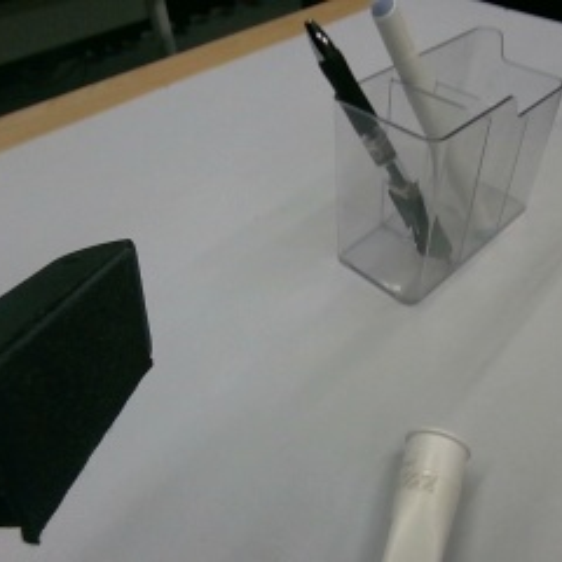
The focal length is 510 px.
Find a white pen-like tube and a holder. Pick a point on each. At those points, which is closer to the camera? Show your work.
White pen-like tube: pixel (436, 450), depth ~ 19.6 cm
Holder: pixel (415, 223), depth ~ 24.3 cm
Depths: 19.6 < 24.3
Closer: white pen-like tube
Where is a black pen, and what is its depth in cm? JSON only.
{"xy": [401, 188], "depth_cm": 23.4}
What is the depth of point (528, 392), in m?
0.243
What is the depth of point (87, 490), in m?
0.209
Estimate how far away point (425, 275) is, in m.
0.267
